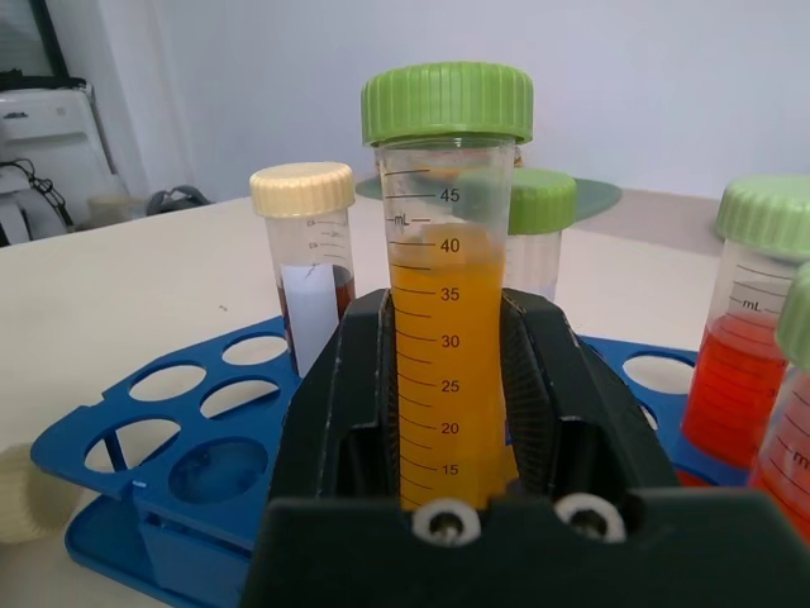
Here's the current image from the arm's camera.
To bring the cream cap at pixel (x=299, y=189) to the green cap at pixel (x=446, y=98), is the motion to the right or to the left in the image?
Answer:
right
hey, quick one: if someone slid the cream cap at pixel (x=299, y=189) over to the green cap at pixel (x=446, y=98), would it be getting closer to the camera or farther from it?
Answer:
closer
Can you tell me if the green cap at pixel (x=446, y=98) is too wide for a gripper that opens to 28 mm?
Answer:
No.
